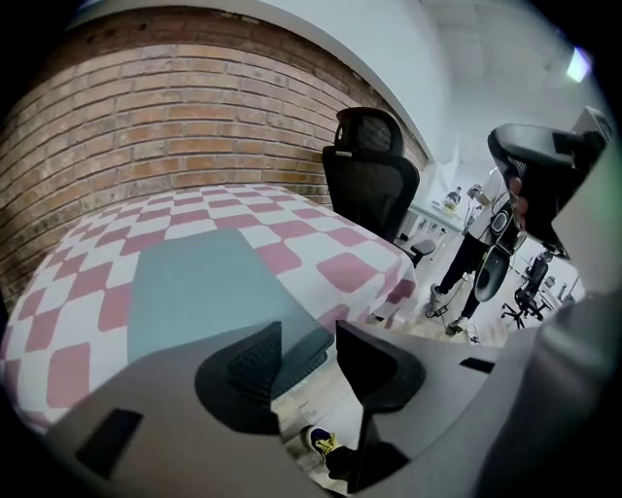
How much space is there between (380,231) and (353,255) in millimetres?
381

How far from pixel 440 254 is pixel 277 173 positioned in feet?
10.78

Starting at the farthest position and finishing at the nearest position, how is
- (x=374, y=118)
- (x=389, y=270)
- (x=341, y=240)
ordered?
(x=374, y=118), (x=341, y=240), (x=389, y=270)

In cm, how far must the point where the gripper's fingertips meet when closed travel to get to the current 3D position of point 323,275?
7.8

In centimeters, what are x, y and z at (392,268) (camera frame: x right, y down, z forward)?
(14.1, 3.3, 23.2)

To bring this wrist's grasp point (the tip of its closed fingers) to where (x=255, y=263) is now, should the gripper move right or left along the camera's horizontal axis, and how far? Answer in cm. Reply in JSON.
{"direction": "left", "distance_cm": 7.5}

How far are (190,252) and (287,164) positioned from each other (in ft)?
2.02

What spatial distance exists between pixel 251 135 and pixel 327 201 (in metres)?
0.57

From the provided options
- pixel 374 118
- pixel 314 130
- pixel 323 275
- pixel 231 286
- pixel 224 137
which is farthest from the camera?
pixel 314 130

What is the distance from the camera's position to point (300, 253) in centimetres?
21.9

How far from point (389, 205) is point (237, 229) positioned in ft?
1.52

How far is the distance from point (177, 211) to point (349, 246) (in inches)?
15.40

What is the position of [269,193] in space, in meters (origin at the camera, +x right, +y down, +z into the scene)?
(-0.141, -0.199, 0.486)

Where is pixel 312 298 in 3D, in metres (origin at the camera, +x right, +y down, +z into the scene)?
(0.003, 0.052, 0.153)

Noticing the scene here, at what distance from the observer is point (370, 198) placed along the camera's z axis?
20.06 inches

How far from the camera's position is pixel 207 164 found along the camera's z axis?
42.0 cm

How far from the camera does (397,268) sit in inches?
9.99

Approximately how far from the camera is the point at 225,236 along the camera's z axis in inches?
8.17

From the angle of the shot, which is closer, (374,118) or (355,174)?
(374,118)

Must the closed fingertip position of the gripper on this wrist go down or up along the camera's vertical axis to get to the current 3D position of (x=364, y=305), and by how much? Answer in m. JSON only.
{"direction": "down", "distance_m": 0.023}

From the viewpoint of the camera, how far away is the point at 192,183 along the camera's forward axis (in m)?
0.42

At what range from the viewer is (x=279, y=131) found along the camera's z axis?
0.51m

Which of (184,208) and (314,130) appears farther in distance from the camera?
(314,130)

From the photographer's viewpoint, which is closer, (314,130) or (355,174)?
(355,174)

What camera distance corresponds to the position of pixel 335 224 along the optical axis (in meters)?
0.34

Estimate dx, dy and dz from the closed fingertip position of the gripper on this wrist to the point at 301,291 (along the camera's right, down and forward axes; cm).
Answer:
(-1.7, -0.8, 4.8)

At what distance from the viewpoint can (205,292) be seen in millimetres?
124
